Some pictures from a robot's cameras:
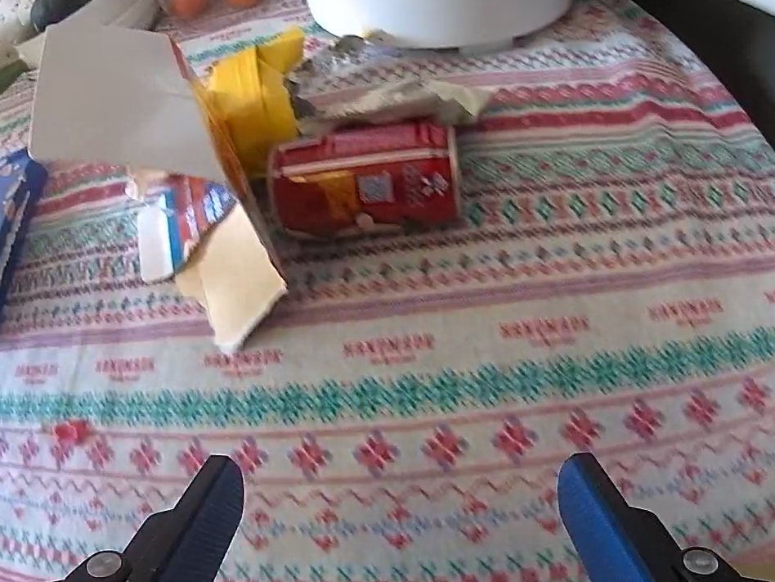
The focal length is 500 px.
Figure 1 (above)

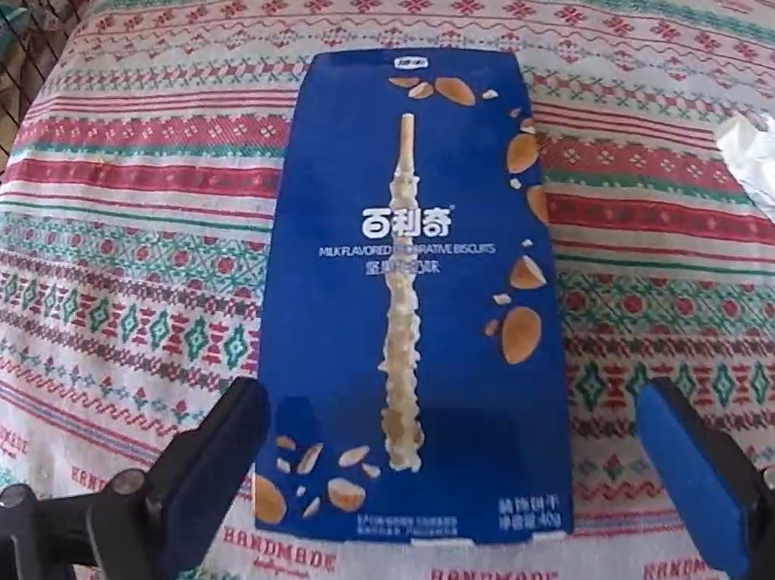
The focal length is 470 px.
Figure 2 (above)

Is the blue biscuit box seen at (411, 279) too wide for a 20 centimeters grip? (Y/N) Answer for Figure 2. N
